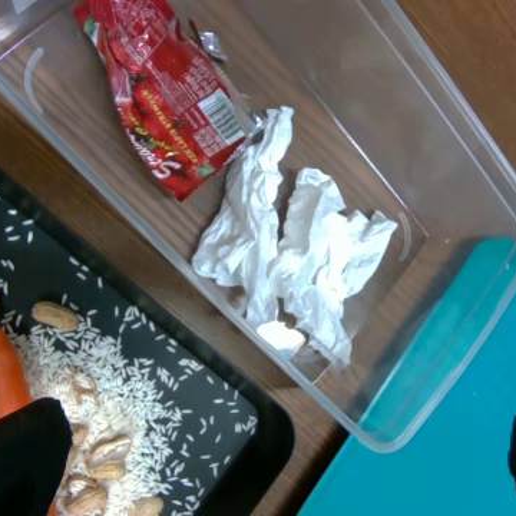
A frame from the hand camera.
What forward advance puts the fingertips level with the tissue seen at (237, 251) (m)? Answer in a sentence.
Only counting the approach direction, the tissue seen at (237, 251) is forward of the fingertip plane by 0.198 m.
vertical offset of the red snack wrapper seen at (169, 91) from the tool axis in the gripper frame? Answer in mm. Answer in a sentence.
The up/down offset of the red snack wrapper seen at (169, 91) from the tool axis, in the tool frame, is 40 mm up.
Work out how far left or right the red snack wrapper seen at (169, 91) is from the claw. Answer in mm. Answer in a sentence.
I need to move sideways to line up with the red snack wrapper seen at (169, 91), and the move is 73 mm to the left.
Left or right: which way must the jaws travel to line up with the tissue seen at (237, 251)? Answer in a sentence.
Relative to my fingers, the tissue seen at (237, 251) is on my left.
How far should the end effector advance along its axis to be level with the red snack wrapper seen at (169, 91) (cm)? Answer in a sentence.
Measured along the approach axis, the fingertips are short of the red snack wrapper seen at (169, 91) by 22.6 cm.
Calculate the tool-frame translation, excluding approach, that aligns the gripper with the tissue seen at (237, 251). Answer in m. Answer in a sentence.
To line the gripper up with the tissue seen at (237, 251) in its own frame, it should move 0.034 m to the left and 0.054 m down.
